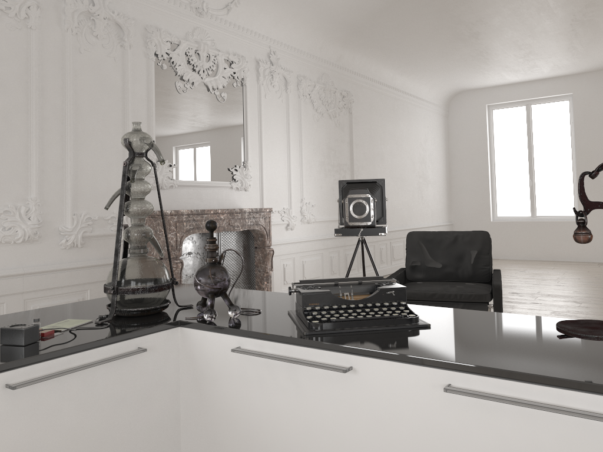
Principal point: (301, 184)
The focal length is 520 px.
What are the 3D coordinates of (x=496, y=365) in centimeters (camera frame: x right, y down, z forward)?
(41, 38, 109)

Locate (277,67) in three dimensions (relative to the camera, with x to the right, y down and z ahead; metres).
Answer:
(-0.32, -1.54, 6.83)

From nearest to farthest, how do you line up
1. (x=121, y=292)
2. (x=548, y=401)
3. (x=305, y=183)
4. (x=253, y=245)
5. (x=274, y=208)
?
(x=548, y=401)
(x=121, y=292)
(x=253, y=245)
(x=274, y=208)
(x=305, y=183)

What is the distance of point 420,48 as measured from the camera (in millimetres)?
8612

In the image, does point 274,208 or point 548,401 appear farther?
point 274,208

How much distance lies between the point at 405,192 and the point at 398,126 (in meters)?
1.27

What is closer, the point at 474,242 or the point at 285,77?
the point at 474,242

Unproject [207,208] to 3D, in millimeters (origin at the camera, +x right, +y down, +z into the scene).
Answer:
(-1044, 270, 5783)

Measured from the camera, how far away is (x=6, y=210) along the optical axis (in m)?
4.02

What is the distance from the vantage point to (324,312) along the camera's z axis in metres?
1.50

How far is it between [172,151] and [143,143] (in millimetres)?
3752

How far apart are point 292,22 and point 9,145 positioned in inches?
160

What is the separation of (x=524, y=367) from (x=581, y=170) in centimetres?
1085

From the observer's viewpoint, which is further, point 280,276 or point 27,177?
point 280,276

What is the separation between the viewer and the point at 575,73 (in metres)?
10.6

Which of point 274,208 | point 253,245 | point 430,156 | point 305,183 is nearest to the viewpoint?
point 253,245

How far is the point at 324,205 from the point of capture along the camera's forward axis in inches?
304

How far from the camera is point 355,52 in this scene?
8401 mm

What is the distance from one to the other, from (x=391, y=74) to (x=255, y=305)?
8.34 m

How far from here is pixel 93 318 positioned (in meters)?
1.70

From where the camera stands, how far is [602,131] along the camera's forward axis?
1037 cm

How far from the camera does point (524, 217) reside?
1129 centimetres

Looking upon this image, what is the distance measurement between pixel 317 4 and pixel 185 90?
7.21ft
